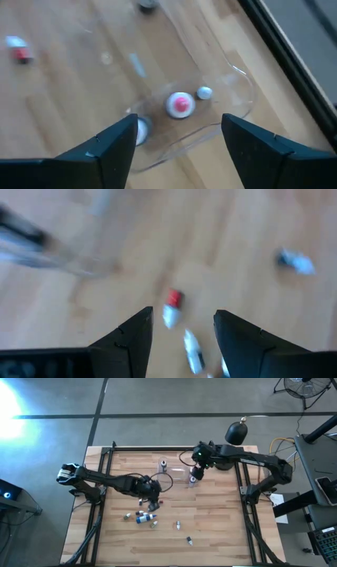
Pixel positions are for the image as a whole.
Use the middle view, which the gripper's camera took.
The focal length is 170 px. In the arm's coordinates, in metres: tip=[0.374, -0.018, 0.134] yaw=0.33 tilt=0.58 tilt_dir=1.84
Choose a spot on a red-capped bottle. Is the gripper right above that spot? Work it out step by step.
Red-capped bottle: at (172, 308)
Going straight down, the gripper lands at: (174, 319)
Gap right in the image ≈ -0.003 m
Gap up in the image ≈ 0.014 m
Image right, in the arm's axes = (cos(yaw), sin(yaw)) = (cos(0.33), sin(0.33)) = (0.946, 0.324)
Image up, in the arm's axes = (-sin(yaw), cos(yaw)) = (-0.324, 0.946)
Move = gap right × image right + gap up × image up = -0.003 × (0.946, 0.324) + 0.014 × (-0.324, 0.946) = (-0.007, 0.012) m
Target = tip + move = (0.374, -0.018) + (-0.007, 0.012) = (0.367, -0.006) m
Length of the move = √((-0.007)² + 0.012²) = 0.014 m
Lined up (within 0.02 m)? 0.014 < 0.02, so yes
